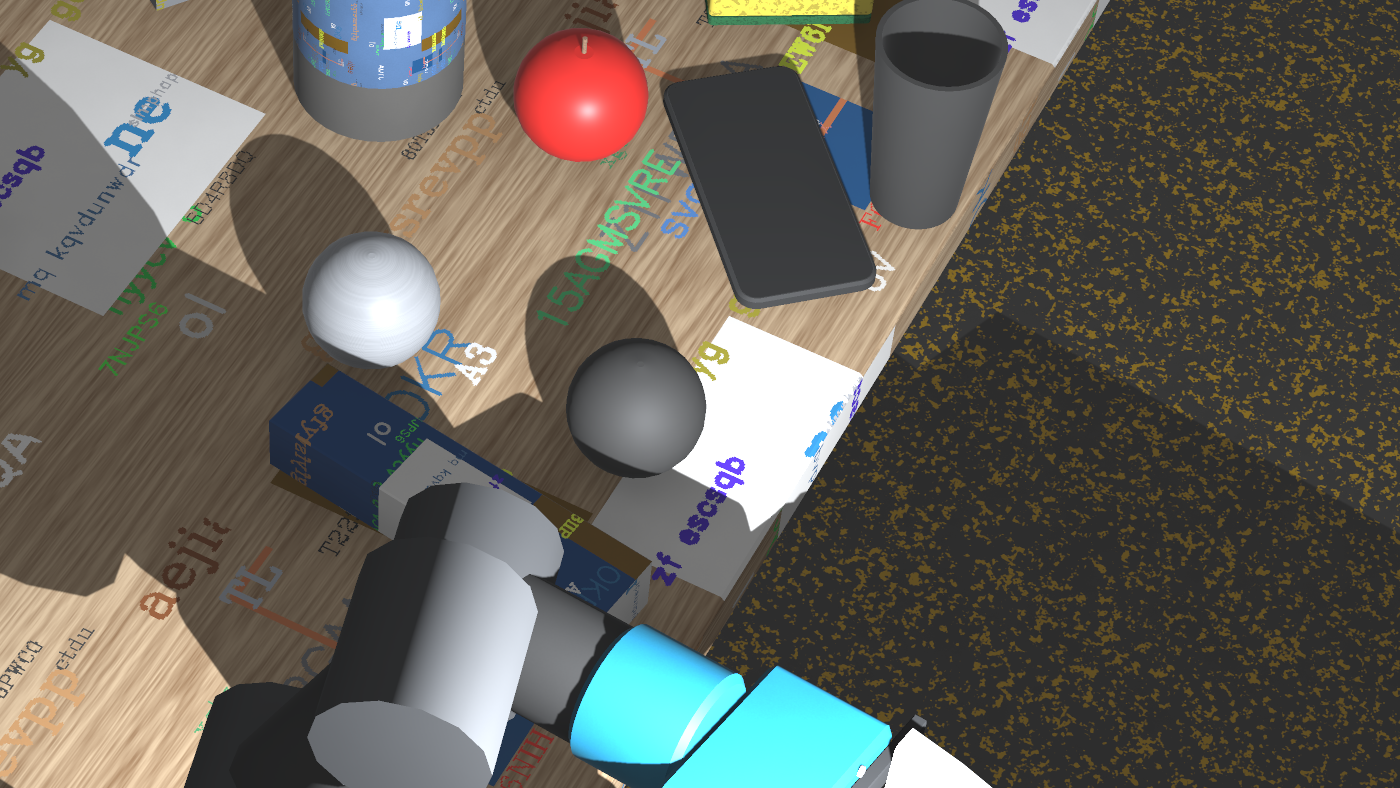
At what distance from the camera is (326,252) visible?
179.7 centimetres

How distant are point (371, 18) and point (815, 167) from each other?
242 millimetres

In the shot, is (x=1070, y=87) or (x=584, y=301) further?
(x=1070, y=87)

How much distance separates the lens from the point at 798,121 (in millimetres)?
1938

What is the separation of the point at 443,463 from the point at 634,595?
110 millimetres

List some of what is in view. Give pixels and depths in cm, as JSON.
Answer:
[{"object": "cup", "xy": [930, 105], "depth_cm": 182.4}, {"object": "phone", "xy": [768, 187], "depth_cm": 190.8}]

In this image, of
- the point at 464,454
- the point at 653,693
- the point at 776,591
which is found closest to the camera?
the point at 653,693

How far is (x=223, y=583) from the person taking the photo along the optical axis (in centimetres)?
174.2

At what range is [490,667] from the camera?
1350 mm

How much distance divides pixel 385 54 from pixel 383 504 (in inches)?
9.90

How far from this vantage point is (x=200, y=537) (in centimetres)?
175.7

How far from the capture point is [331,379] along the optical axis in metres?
1.78

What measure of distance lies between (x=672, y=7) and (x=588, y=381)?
1.012ft

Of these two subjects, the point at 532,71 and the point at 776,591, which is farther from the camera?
the point at 776,591

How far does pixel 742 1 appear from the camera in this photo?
77.69 inches

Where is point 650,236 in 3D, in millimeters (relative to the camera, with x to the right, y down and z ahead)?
(-25, -80, 1893)

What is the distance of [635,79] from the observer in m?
1.89

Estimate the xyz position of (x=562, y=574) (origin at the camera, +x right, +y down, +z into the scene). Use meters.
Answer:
(-0.063, 0.083, 1.717)
